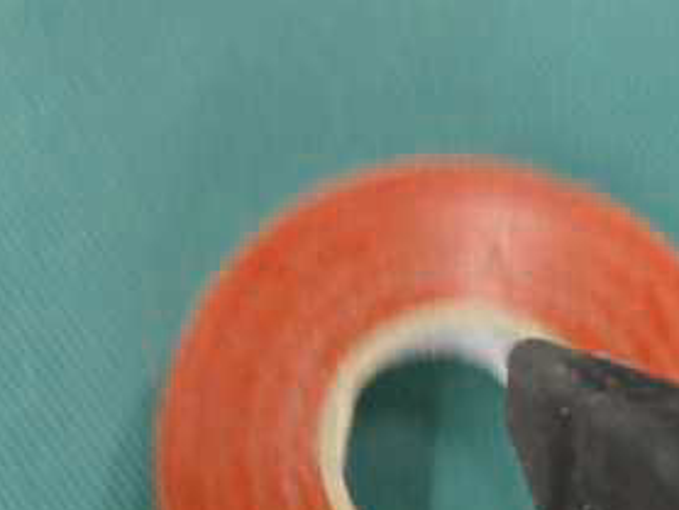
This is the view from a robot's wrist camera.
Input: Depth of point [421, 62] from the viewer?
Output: Estimated at 0.223 m.
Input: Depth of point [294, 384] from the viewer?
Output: Estimated at 0.188 m.
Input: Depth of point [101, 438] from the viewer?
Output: Estimated at 0.202 m.
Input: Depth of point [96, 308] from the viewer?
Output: Estimated at 0.206 m.
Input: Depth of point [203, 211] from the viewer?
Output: Estimated at 0.212 m.
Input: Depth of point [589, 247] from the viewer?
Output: Estimated at 0.199 m.
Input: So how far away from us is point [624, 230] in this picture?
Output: Somewhere near 0.200 m.
